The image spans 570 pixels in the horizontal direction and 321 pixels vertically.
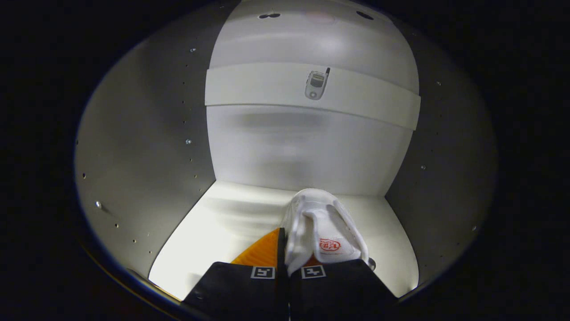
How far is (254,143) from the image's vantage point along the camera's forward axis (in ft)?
0.682

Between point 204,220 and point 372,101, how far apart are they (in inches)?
12.05

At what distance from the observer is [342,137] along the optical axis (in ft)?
0.633

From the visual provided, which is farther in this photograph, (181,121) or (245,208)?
(245,208)

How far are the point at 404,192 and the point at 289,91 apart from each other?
0.258 m

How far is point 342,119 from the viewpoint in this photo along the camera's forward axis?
0.588ft

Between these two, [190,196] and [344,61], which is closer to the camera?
[344,61]

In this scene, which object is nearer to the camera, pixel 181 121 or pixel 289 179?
pixel 181 121

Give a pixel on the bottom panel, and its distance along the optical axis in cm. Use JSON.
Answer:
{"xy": [231, 223], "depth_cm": 17.8}

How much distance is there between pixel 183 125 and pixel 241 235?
0.180 metres

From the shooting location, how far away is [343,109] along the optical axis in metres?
0.171

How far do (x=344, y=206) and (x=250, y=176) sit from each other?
173mm

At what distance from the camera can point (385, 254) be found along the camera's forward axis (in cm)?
12.7

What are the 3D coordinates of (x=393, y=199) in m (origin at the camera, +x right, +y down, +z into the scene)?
(0.198, 0.073, 0.218)

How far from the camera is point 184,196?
0.548ft

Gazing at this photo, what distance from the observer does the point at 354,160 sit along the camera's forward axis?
0.211m

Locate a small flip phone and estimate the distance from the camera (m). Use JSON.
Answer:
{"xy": [316, 84], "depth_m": 0.157}

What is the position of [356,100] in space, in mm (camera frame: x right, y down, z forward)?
(92, -101, 163)

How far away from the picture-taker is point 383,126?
17.6 centimetres

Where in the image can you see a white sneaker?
(322, 223)
